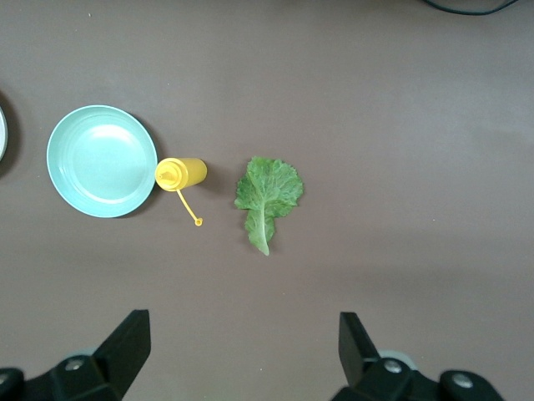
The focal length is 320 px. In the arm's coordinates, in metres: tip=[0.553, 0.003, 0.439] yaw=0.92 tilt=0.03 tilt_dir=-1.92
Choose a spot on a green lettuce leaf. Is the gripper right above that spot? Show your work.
Green lettuce leaf: pixel (267, 190)
Where the gripper would land: (266, 206)
Gap right in the image ≈ 0.001 m
Gap up in the image ≈ 0.027 m
Image right, in the arm's axes = (cos(yaw), sin(yaw)) = (cos(0.92), sin(0.92)) = (0.606, 0.796)
Image up, in the arm's axes = (-sin(yaw), cos(yaw)) = (-0.796, 0.606)
Move = gap right × image right + gap up × image up = 0.001 × (0.606, 0.796) + 0.027 × (-0.796, 0.606) = (-0.021, 0.017) m
Target = tip + move = (0.553, 0.003) + (-0.021, 0.017) = (0.532, 0.020) m
Distance to move = √((-0.021)² + 0.017²) = 0.027 m
Lined up (within 0.02 m)? 0.027 ≥ 0.02, so no
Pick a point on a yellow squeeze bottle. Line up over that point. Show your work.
Yellow squeeze bottle: pixel (183, 174)
Where the gripper would land: (266, 206)
Gap right in the image ≈ -0.114 m
Gap up in the image ≈ 0.064 m
Image right, in the arm's axes = (cos(yaw), sin(yaw)) = (cos(0.92), sin(0.92)) = (0.606, 0.796)
Image up, in the arm's axes = (-sin(yaw), cos(yaw)) = (-0.796, 0.606)
Move = gap right × image right + gap up × image up = -0.114 × (0.606, 0.796) + 0.064 × (-0.796, 0.606) = (-0.120, -0.052) m
Target = tip + move = (0.553, 0.003) + (-0.120, -0.052) = (0.433, -0.049) m
Distance to move = √((-0.120)² + (-0.052)²) = 0.131 m
Lined up before the move (within 0.02 m)? 0.131 ≥ 0.02, so no
